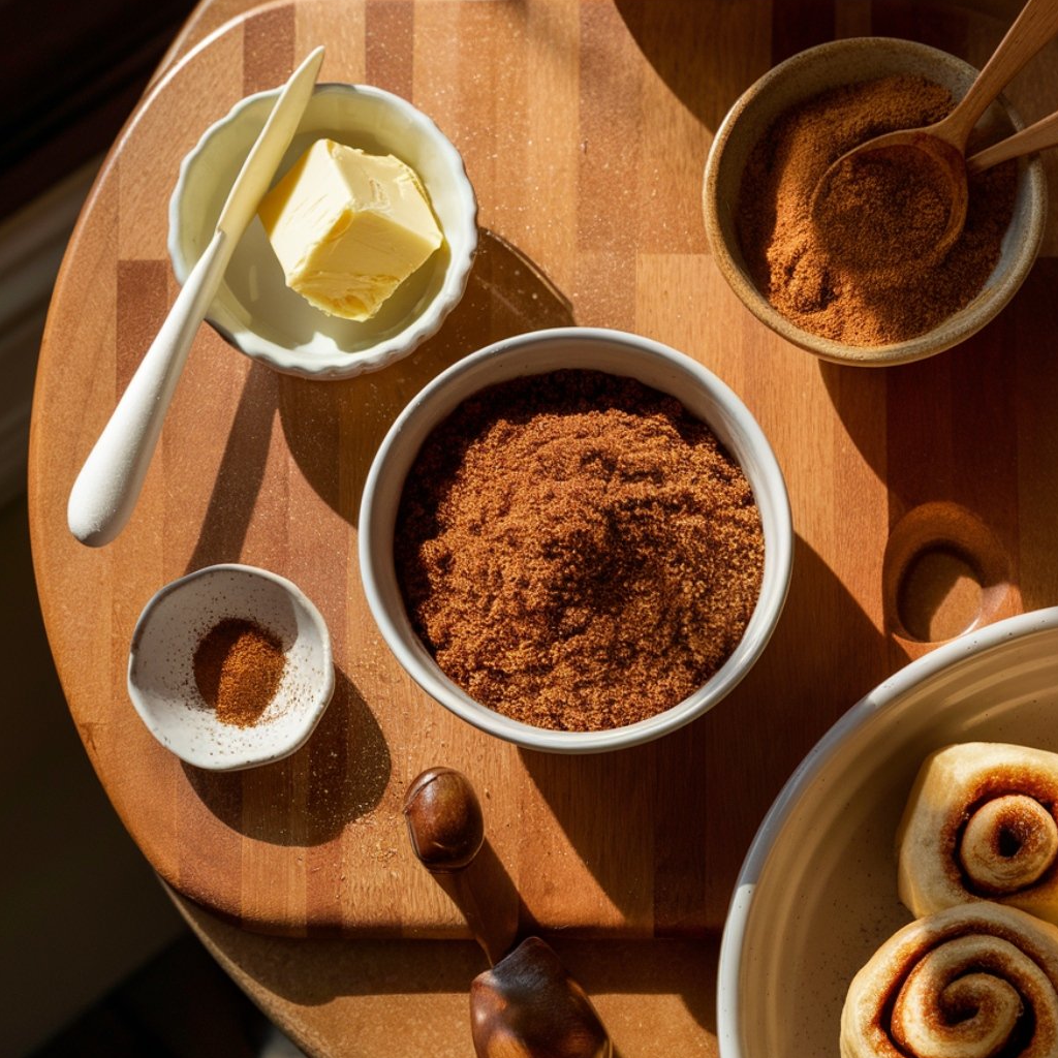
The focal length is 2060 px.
Question: How wide does the hand have to open to take the white bowl with pale contents at pixel [261, 272]?
Answer: Around 92 millimeters across.

Question: Report the longest visible dimension of the white butter knife.
Answer: About 166 millimeters.

Question: Measure the width of the white ceramic bowl at pixel [545, 361] from the image.
Answer: Close to 124 millimeters.

Question: Estimate the distance that separates the unbaked cinnamon roll at pixel [969, 1014] and the white ceramic bowl at pixel [545, 361].
Answer: About 223 millimeters apart.

Question: Can you tell how far the unbaked cinnamon roll at pixel [969, 1014] is from the camera?
Answer: Close to 576 millimeters.

